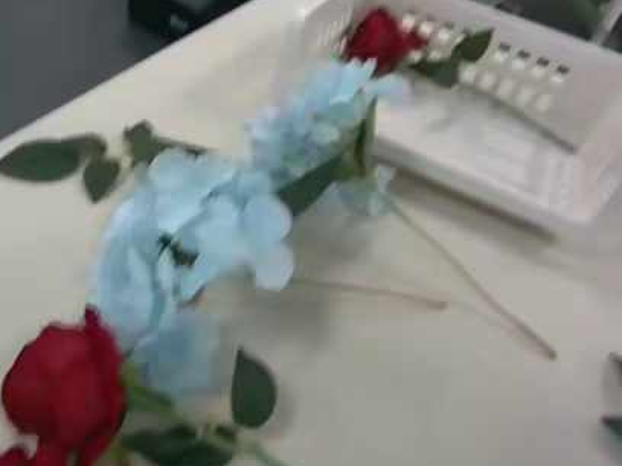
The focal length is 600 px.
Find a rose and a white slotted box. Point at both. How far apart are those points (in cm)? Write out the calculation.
Rose: at (381, 38), depth: about 73.2 cm
White slotted box: at (538, 127), depth: about 75.0 cm
Offset across the image: about 22.8 cm
Depth offset = 75.0 - 73.2 = 1.8 cm
Total distance = sqrt(offset across the image^2 + depth offset^2) = sqrt(22.8^2 + 1.8^2) = 22.9 cm
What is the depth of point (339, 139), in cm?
49.2
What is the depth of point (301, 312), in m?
0.468
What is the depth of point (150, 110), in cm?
63.6
